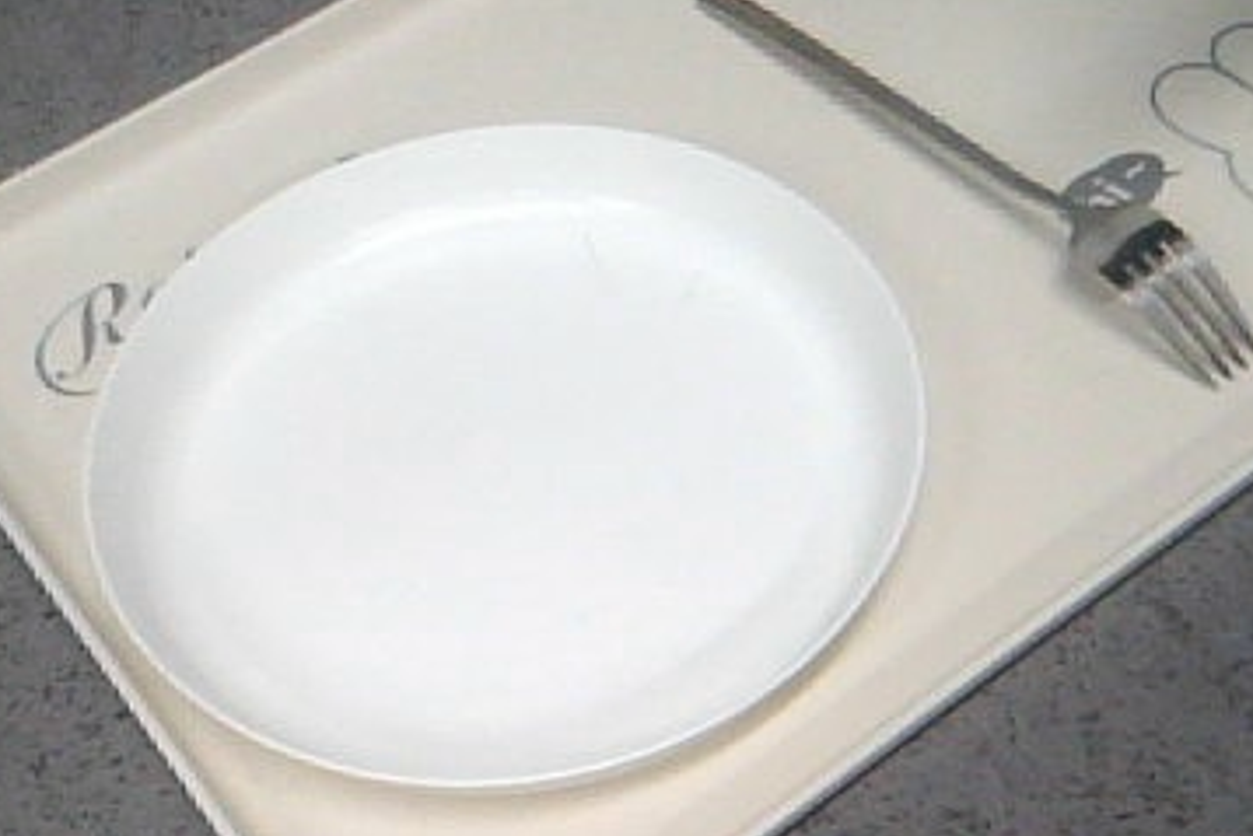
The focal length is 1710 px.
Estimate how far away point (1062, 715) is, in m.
0.343
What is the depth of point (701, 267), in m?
0.411
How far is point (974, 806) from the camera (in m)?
0.334
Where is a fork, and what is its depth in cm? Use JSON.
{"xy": [1132, 250], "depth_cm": 38.6}
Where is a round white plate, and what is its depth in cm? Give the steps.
Pixel: (509, 452)
Edge pixels: (92, 456), (922, 456)
Span in the image = 922 - 92 = 830 px
Real span ~ 18.2 cm
Distance from the camera = focal length * real span / span in the image = 1710 * 18.2 / 830 = 37.5 cm
